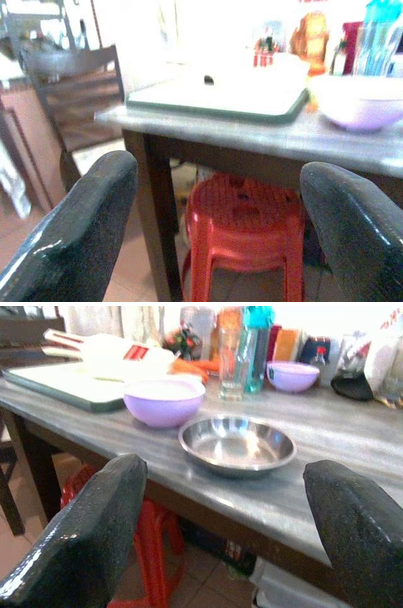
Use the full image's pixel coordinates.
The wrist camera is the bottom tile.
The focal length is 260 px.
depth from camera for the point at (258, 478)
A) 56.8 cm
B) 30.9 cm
B) 30.9 cm

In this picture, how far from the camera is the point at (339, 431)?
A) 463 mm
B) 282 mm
A) 463 mm

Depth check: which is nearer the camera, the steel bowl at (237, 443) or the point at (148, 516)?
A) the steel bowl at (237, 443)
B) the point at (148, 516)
A) the steel bowl at (237, 443)

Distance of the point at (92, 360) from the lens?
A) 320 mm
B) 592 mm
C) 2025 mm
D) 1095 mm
B) 592 mm

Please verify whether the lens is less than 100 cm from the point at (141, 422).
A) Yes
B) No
A) Yes

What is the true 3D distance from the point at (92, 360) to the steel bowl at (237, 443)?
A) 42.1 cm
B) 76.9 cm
A) 42.1 cm

